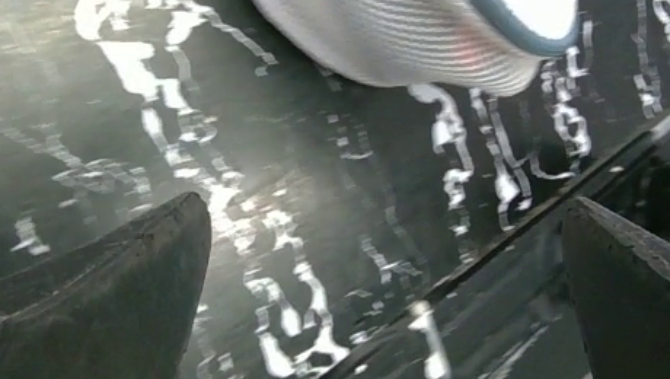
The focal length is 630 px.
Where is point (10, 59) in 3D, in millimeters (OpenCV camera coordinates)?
(-132, -54, 265)

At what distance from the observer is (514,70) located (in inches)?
10.94

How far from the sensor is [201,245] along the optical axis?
0.149 metres

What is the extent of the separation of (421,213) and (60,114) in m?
0.196

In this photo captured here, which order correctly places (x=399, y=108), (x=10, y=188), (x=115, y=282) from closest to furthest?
1. (x=115, y=282)
2. (x=10, y=188)
3. (x=399, y=108)

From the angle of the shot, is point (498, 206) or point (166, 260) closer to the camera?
point (166, 260)

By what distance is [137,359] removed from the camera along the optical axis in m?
0.114

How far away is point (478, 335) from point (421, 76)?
18.5cm

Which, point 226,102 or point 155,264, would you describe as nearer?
point 155,264

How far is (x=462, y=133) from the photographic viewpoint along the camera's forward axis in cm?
38.2

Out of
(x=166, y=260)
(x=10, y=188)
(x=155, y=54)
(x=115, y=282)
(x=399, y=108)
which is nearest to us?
(x=115, y=282)

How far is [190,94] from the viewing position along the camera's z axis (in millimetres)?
301

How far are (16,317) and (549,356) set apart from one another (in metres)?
0.398

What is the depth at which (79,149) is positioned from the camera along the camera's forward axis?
28.0cm

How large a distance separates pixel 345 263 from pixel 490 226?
106 mm

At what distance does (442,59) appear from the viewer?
262mm

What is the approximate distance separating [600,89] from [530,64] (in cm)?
19.5

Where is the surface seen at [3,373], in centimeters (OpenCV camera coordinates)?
(-3.7, 2.1, 7.7)

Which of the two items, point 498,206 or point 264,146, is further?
point 498,206

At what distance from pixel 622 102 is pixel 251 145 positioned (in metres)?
0.298

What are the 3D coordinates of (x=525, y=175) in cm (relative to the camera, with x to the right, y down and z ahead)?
(12.6, -0.9, 40.8)

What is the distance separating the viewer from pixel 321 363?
1.114 feet

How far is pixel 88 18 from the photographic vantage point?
278 mm
